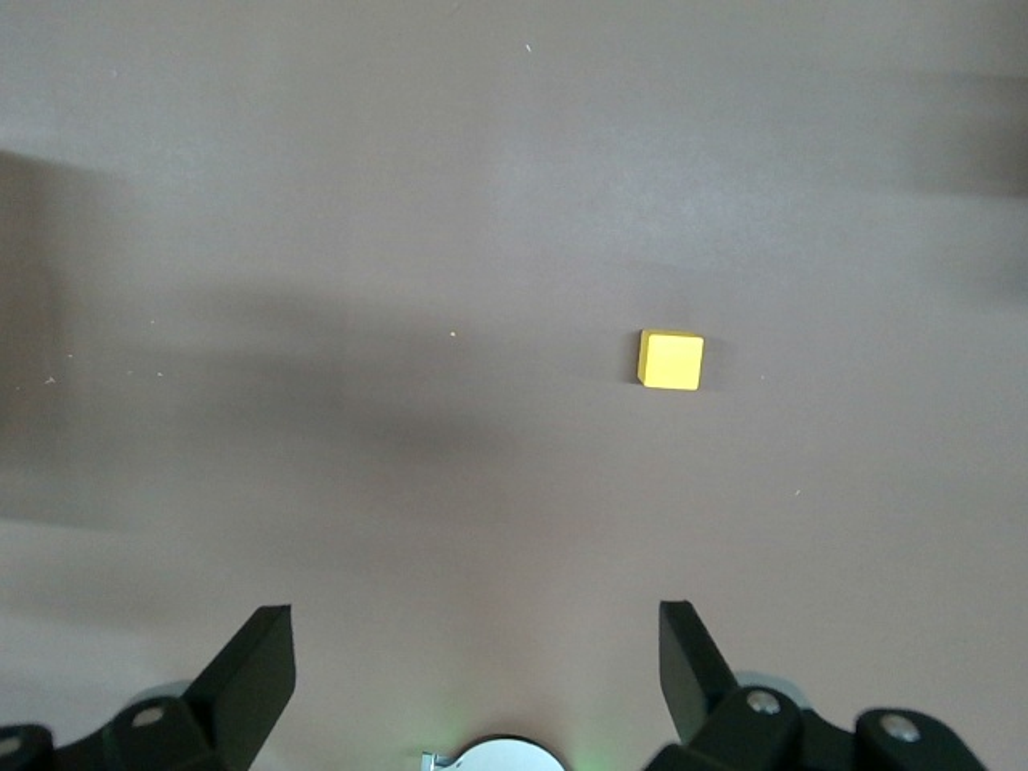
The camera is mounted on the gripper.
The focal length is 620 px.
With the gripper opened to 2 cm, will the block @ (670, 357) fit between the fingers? no
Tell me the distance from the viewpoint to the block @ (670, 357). 574 mm
